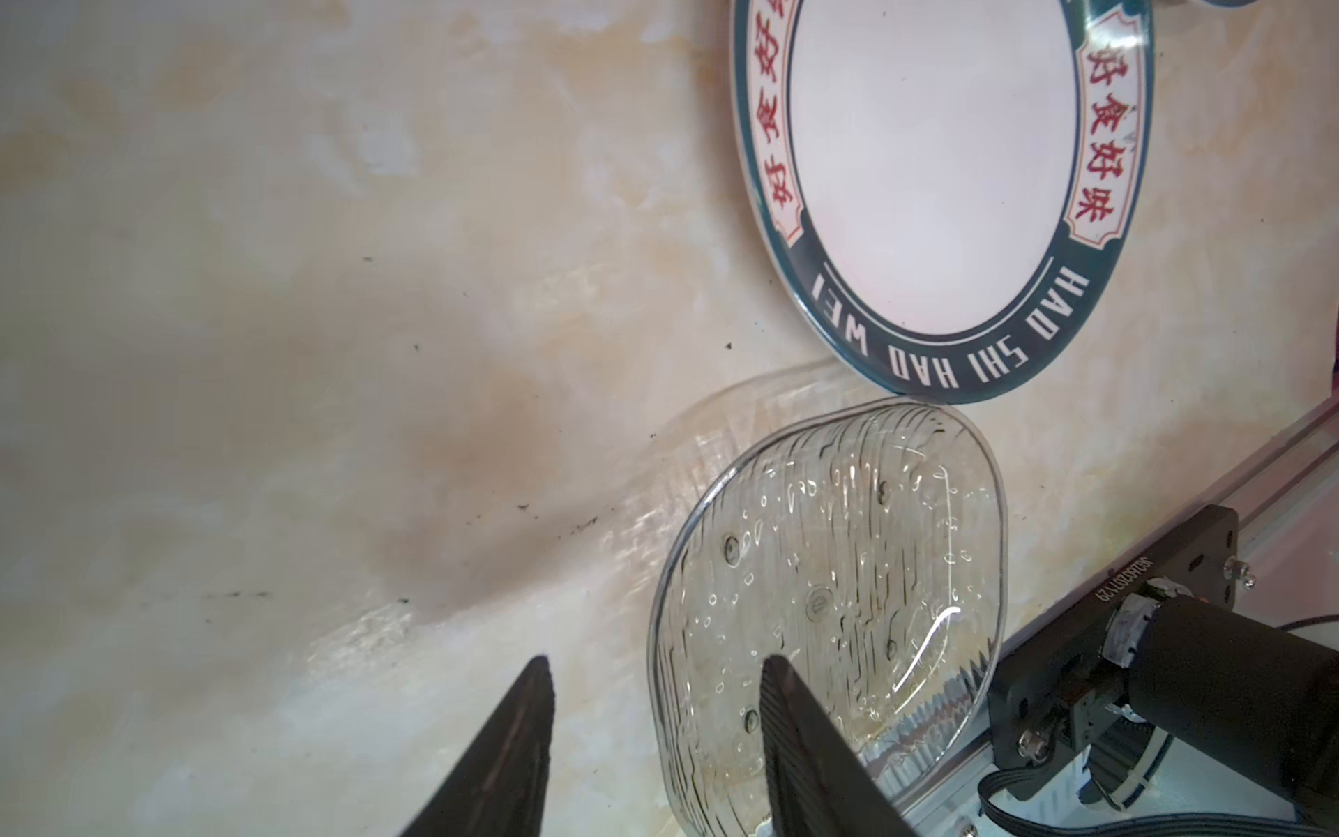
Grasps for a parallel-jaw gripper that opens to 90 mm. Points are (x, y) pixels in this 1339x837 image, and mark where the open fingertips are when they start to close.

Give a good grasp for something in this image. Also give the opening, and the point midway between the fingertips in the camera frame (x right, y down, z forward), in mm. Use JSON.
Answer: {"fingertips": [[612, 555], [716, 572]], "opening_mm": 36, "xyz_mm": [2, 44, 143]}

